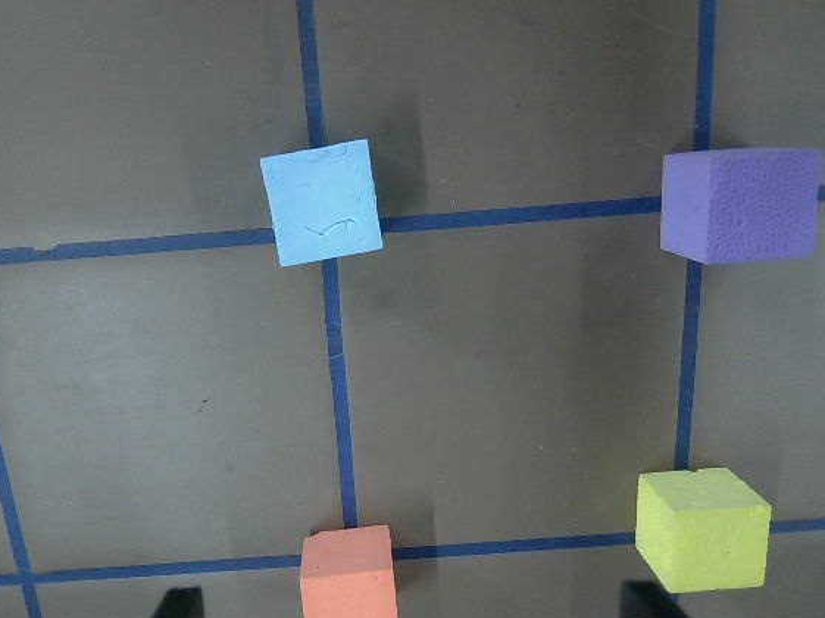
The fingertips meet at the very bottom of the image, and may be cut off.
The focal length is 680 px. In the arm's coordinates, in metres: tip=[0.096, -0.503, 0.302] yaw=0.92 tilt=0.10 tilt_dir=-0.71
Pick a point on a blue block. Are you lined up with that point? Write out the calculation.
Blue block: at (319, 190)
Spot straight below the gripper: (378, 342)
Error right in the image: about -0.032 m
Error up in the image: about 0.099 m
Image right, in the arm's axes = (cos(yaw), sin(yaw)) = (cos(0.92), sin(0.92)) = (0.606, 0.796)
Image up, in the arm's axes = (-sin(yaw), cos(yaw)) = (-0.796, 0.606)
Move = error right * image right + error up * image up = -0.032 * (0.606, 0.796) + 0.099 * (-0.796, 0.606) = (-0.098, 0.035) m
Goal = tip + move = (0.096, -0.503) + (-0.098, 0.035) = (-0.002, -0.468) m
Distance to move = sqrt((-0.098)^2 + 0.035^2) = 0.104 m
Lined up (within 0.02 m)? 0.104 >= 0.02, so no
